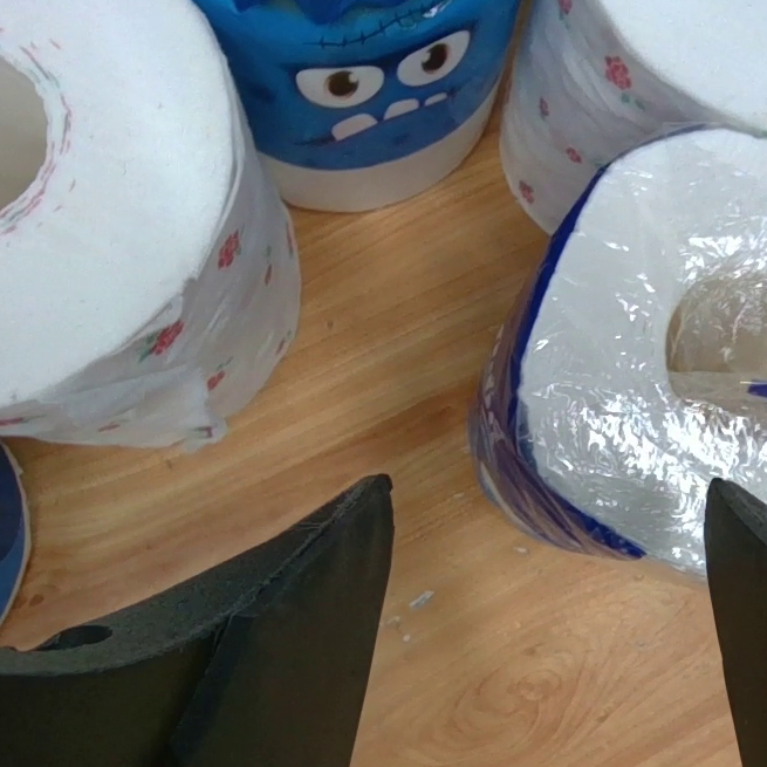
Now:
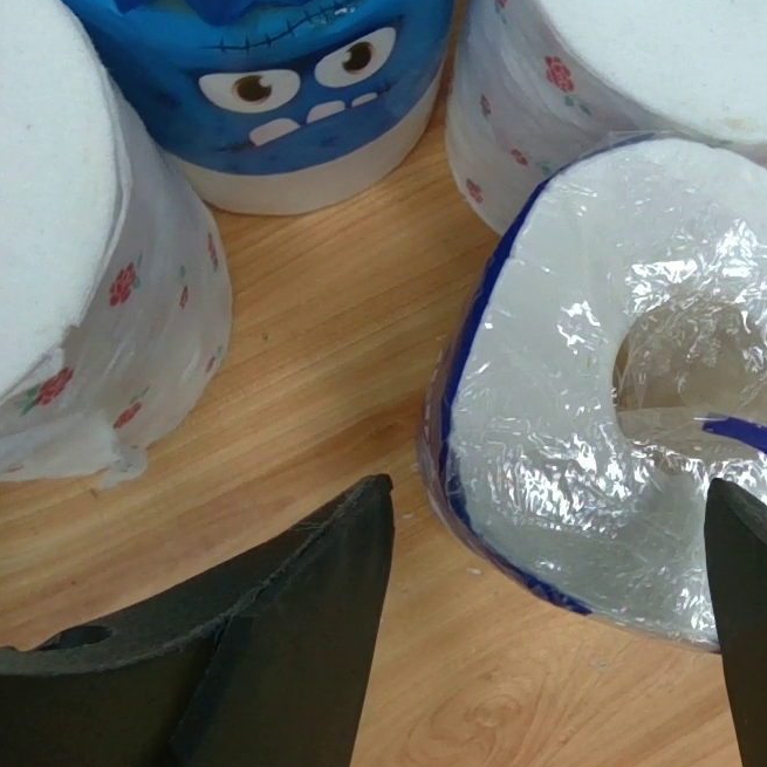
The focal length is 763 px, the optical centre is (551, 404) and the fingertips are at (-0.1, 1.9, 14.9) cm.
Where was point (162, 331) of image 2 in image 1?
[250, 303]
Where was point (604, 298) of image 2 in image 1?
[659, 269]
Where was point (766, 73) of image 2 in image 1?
out of view
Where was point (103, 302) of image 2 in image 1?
[214, 262]
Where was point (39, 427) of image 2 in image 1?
[151, 375]
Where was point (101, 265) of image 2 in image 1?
[217, 226]
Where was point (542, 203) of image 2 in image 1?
[603, 184]
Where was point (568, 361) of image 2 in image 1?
[625, 326]
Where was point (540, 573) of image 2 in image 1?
[599, 514]
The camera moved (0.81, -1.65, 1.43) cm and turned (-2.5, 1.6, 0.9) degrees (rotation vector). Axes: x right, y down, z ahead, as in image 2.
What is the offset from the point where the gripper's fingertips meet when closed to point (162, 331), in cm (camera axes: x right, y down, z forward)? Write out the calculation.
In image 1: (250, 303)
Lens distortion: small
Corrected for the turn = (250, 303) rotated by (2.5, -1.6, -0.9) degrees = (221, 273)
Shift in x = 221 − 162 = 59 px
Pixels from centre = 221 − 551 = -330 px
Depth = (focal length × move right − pixels from centre × move ahead) ÷ shift = (763 × 0.81 − (-330) × 1.43) ÷ 59 = (618.03 − (-471.9)) ÷ 59 = 1089.93 ÷ 59 = 18.5 cm
Right of the camera = (x − centre x) × depth ÷ focal length = (162 − 551) × 18.5 ÷ 763 = -9.4 cm
Down from the camera = (y − centre y) × depth ÷ focal length = (331 − 404) × 18.5 ÷ 763 = -1.8 cm
Offset = (right, down, depth) − fingertips = (-9.4, -1.8, 18.5) − (-0.1, 1.9, 14.9) = (-9.3, -3.7, 3.6) cm
Is that point where the fingertips would close? no
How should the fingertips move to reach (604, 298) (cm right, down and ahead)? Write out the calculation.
In image 1: (659, 269)
Lens distortion: small
Corrected for the turn = (659, 269) rotated by (2.5, -1.6, -0.9) degrees = (636, 233)
Shift in y = 233 − 298 = -65 px
Pixels from centre = 233 − 404 = -171 px
Depth = (focal length × move down − pixels from centre × move ahead) ÷ shift = (763 × (-1.65) − (-171) × 1.43) ÷ (-65) = (-1258.95 − (-244.53)) ÷ (-65) = -1014.42 ÷ (-65) = 15.6 cm
Right of the camera = (x − centre x) × depth ÷ focal length = (604 − 551) × 15.6 ÷ 763 = 1.1 cm
Down from the camera = (y − centre y) × depth ÷ focal length = (298 − 404) × 15.6 ÷ 763 = -2.2 cm
Offset = (right, down, depth) − fingertips = (1.1, -2.2, 15.6) − (-0.1, 1.9, 14.9) = (1.2, -4.1, 0.7) cm
Is that point where the fingertips would close? no
